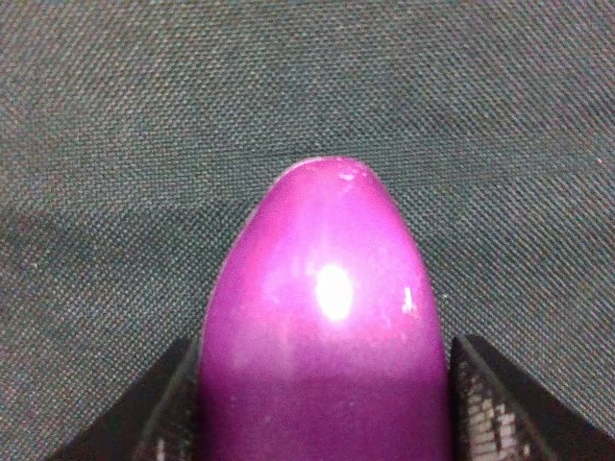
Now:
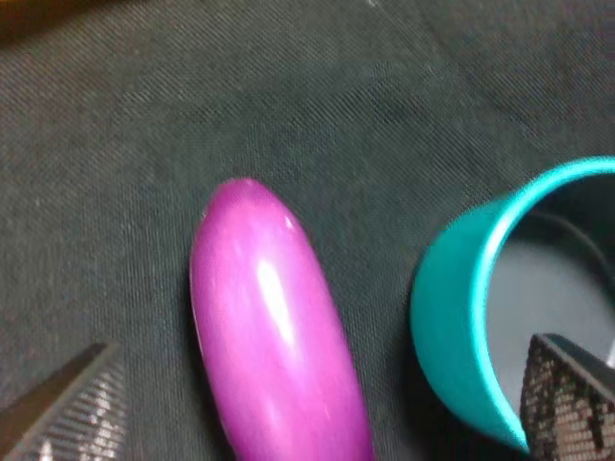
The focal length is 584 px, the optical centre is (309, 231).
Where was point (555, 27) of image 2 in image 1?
out of view
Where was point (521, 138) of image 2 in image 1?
out of view
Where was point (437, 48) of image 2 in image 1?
out of view
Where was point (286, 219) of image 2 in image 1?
moved
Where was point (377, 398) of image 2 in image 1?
out of view
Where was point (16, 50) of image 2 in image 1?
out of view
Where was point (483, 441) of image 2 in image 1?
out of view
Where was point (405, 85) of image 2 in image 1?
out of view
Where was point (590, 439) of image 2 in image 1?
on the gripper
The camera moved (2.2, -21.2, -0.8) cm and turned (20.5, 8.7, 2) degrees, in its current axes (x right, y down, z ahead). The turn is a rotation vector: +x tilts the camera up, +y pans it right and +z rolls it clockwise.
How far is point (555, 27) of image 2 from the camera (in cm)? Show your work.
Same point in image 1: out of view, so can't triangulate
Estimated depth ≈ 27.1 cm
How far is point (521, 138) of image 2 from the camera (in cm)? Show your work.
Same point in image 1: out of view, so can't triangulate
Estimated depth ≈ 26.0 cm
